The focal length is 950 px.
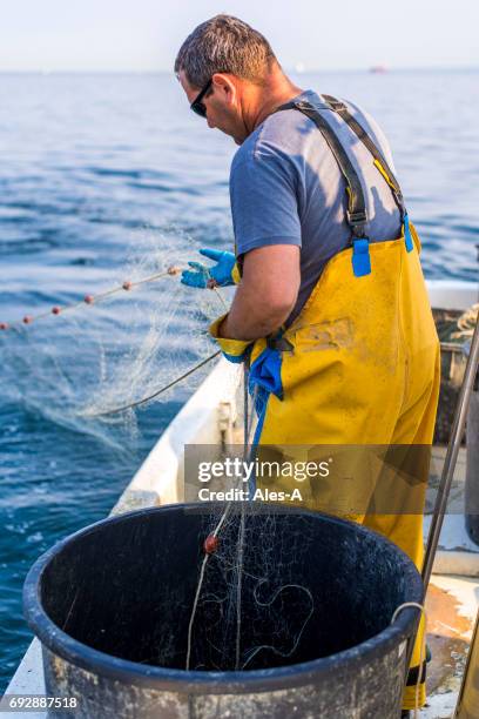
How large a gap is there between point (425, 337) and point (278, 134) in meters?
0.75

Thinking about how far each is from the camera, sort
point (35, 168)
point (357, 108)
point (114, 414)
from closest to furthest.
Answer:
point (357, 108) < point (114, 414) < point (35, 168)

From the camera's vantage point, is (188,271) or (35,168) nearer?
(188,271)

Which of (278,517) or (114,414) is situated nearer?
(278,517)

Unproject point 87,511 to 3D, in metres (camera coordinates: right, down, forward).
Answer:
(-1.05, 1.05, 6.53)

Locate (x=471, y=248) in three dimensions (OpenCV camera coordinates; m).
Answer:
(4.07, -1.95, 16.64)

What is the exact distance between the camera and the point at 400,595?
2.21 meters

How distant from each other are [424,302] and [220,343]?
62cm

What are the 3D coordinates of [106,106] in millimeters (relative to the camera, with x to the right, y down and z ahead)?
(-8240, -15644, 58625)

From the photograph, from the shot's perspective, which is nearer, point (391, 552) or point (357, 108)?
point (391, 552)

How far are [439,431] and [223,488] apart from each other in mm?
2151

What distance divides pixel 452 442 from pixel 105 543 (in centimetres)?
96

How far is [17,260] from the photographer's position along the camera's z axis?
14828 mm

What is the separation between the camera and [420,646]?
2857mm

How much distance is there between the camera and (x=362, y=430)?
2.64 metres

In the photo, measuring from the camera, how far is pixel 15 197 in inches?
781

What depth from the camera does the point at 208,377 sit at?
5.69 m

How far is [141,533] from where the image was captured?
2.54m

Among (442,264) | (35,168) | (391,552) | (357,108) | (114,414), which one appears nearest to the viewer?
(391,552)

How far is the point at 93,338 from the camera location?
32.6ft

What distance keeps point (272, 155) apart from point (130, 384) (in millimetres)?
3475

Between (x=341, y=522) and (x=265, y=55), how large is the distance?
1.30 m

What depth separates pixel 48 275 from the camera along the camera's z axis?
13.8 meters
